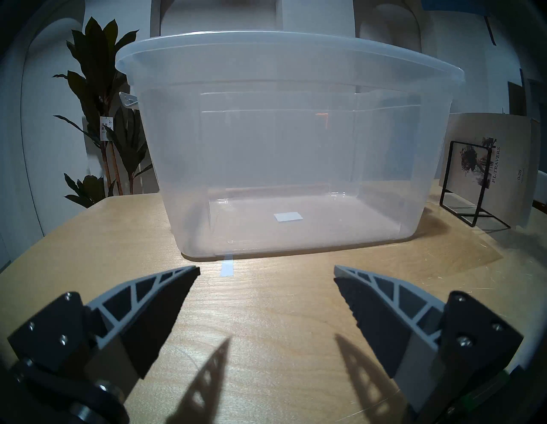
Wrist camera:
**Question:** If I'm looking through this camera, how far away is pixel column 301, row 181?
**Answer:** Roughly 8.8 inches from the viewpoint.

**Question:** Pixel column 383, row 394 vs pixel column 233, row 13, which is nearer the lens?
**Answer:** It looks like pixel column 383, row 394 is nearer.

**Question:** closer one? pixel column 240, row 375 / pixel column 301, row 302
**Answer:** Looks like pixel column 240, row 375.

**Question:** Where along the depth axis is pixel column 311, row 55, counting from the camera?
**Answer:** It's about 6.5 inches away.

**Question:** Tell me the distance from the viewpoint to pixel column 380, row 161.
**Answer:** Its depth is about 8.9 inches.

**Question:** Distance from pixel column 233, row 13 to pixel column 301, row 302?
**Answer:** Somewhere around 67.9 inches.

